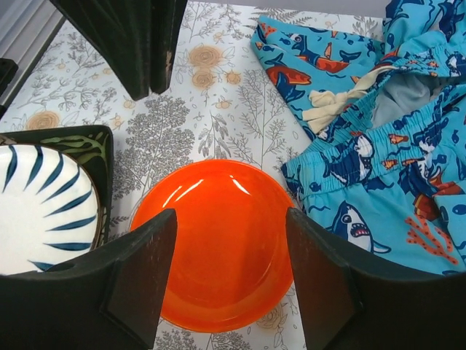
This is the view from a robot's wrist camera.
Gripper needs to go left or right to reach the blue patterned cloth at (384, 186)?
right
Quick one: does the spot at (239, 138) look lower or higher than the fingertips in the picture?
higher
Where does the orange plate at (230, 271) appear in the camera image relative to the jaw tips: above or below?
below
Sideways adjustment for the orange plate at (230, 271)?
left: 0.1 centimeters
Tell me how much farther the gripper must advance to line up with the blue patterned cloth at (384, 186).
7.5 centimeters
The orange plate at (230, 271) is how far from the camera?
24.5 centimeters
